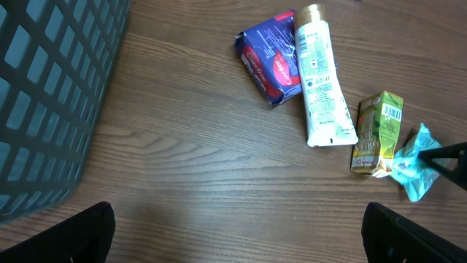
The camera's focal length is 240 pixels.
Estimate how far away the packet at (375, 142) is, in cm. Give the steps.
Actual span ≈ 13.6 cm
Edge pixels: (371, 174), (384, 91)
Span in pixels = √((384 − 371)² + (174 − 91)²) = 84 px
Depth = focal length × actual span / span in pixels = 240 × 13.6 / 84 = 38.9 cm
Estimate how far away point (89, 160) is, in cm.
33.6
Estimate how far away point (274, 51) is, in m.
0.363
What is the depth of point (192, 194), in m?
0.350
